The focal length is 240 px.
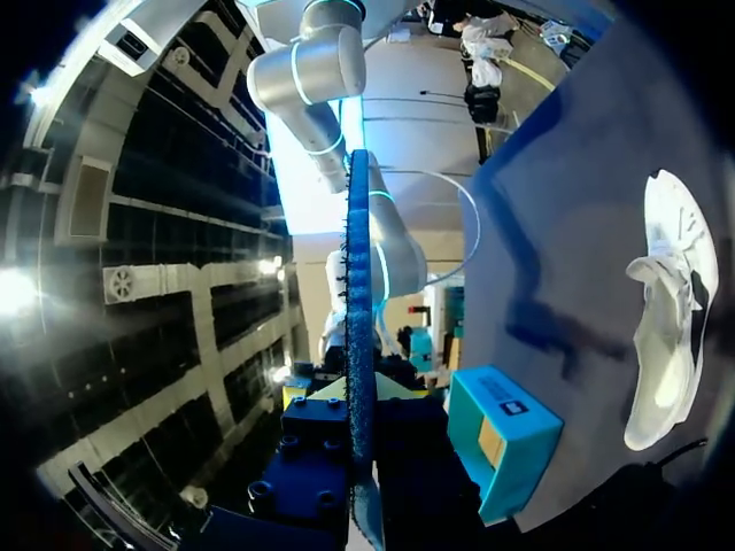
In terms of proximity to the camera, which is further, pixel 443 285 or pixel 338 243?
pixel 338 243

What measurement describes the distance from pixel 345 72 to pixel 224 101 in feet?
20.22

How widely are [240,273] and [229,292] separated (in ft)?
1.77

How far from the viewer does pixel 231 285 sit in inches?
179.77

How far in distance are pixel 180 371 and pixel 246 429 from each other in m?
2.14

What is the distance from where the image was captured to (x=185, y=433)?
2.73 meters

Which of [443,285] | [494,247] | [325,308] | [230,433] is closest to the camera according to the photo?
[494,247]

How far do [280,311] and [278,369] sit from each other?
4.913 feet

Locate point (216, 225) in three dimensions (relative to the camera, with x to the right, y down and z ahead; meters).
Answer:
(-3.033, -1.138, 4.198)

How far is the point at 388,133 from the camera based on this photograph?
190.6 cm

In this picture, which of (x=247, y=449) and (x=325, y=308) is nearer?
(x=325, y=308)

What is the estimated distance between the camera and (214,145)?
12.492 ft

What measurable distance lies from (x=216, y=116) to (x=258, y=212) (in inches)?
105.29

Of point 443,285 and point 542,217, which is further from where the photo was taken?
point 443,285

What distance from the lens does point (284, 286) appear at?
6.29 meters

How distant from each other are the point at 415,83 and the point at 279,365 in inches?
248.43

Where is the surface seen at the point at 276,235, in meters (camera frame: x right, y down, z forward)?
(-2.347, -1.198, 6.032)

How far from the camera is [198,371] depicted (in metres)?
3.44

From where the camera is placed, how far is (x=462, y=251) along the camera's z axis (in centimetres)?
217.0

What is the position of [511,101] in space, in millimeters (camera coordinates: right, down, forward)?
(1188, -1461, 1291)

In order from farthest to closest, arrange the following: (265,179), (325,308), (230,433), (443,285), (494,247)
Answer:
(265,179) → (230,433) → (325,308) → (443,285) → (494,247)

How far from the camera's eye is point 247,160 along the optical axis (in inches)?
192.03

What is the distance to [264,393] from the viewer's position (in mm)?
5030
